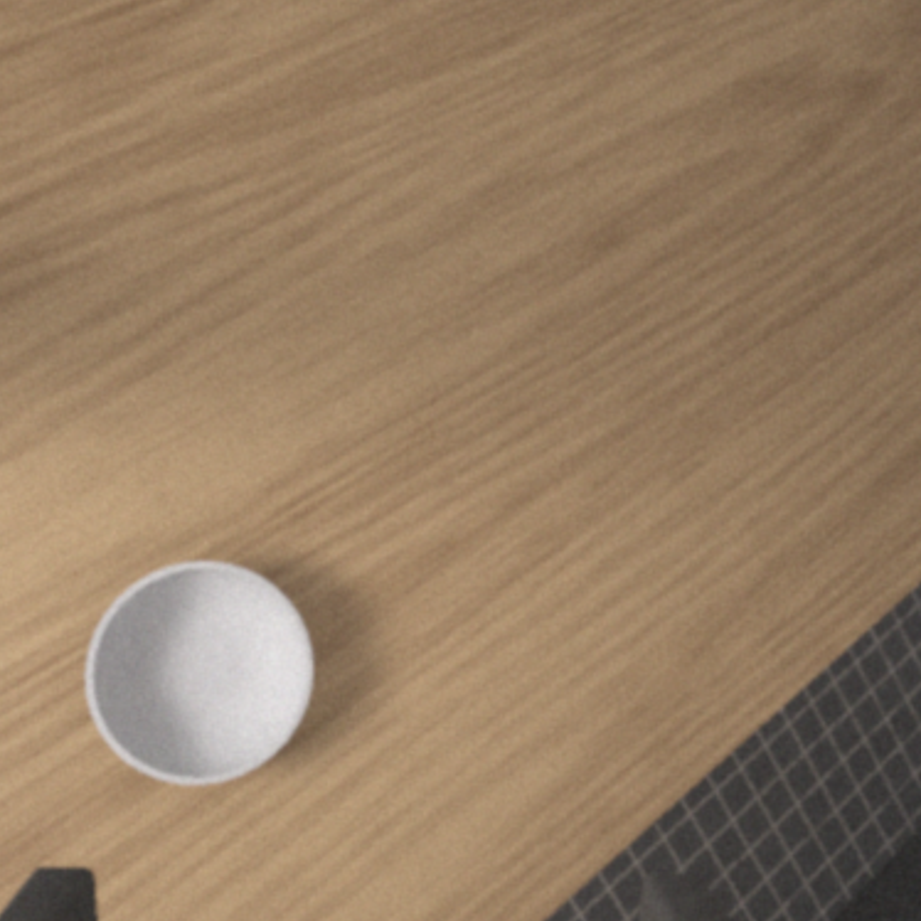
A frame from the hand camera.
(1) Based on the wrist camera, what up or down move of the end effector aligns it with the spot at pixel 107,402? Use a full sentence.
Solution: Seen from the wrist camera, the spot at pixel 107,402 sits off the gripper axis vertically, at 4.6 cm up.
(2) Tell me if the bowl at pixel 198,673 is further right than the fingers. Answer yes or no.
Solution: no
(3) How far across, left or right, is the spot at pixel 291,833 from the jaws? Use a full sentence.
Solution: The arm's lateral step to align the jaws with the spot at pixel 291,833 is 4.6 cm left.
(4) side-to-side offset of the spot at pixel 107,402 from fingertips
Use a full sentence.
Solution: Relative to the jaws, the side-to-side position of the spot at pixel 107,402 is 13.1 cm left.
